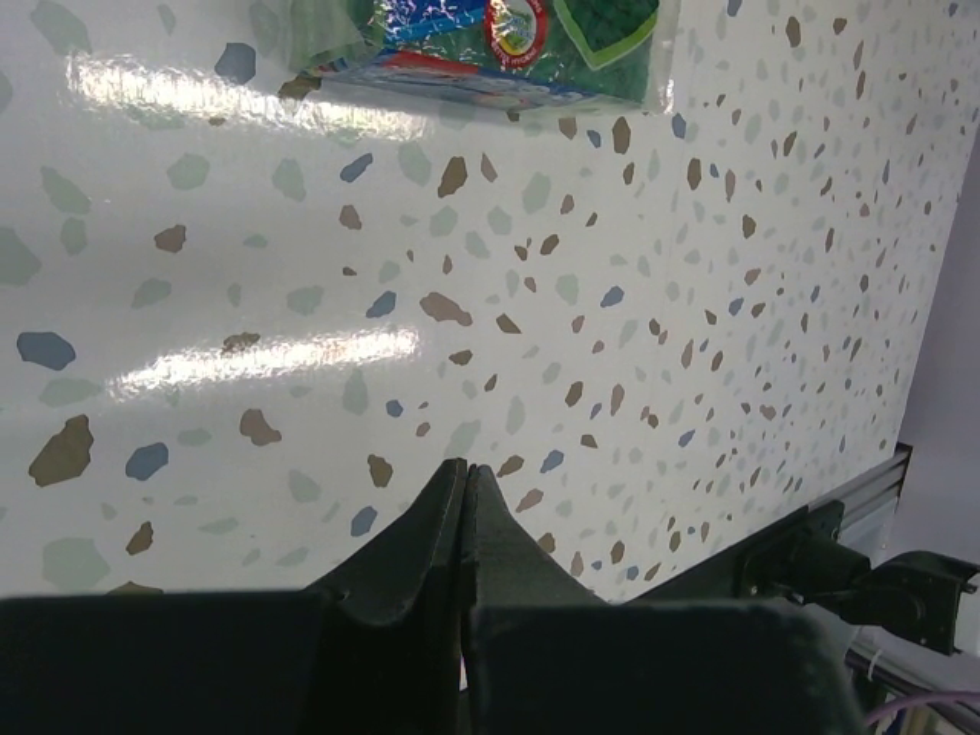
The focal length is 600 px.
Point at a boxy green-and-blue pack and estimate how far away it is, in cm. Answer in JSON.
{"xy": [509, 54], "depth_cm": 19.3}
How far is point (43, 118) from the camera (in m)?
0.176
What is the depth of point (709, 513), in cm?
48.9
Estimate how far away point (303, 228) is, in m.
0.231
